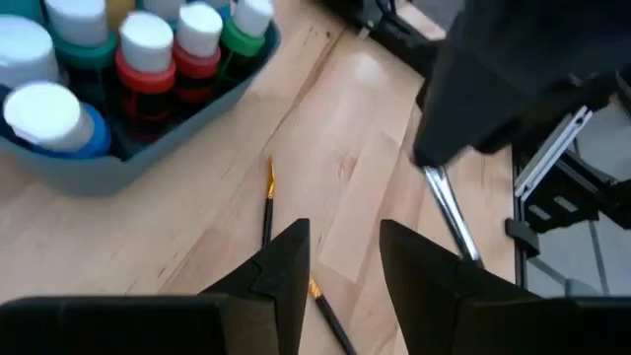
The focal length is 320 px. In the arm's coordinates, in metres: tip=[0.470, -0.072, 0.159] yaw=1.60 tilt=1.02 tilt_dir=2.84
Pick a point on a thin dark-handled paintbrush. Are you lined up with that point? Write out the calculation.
Thin dark-handled paintbrush: at (316, 294)
Going straight down, the gripper lands at: (230, 316)
Offset right in the image ~ 0.067 m
Offset up in the image ~ 0.021 m
Image right, in the arm's axes = (cos(yaw), sin(yaw)) = (cos(1.60), sin(1.60)) = (-0.029, 1.000)
Image up, in the arm's axes = (-sin(yaw), cos(yaw)) = (-1.000, -0.029)
Move = offset right * image right + offset up * image up = 0.067 * (-0.029, 1.000) + 0.021 * (-1.000, -0.029) = (-0.023, 0.066) m
Goal = tip + move = (0.470, -0.072) + (-0.023, 0.066) = (0.447, -0.006) m
Length of the move = sqrt((-0.023)**2 + 0.066**2) = 0.070 m
Lined up (within 0.02 m)? 0.070 >= 0.02, so no
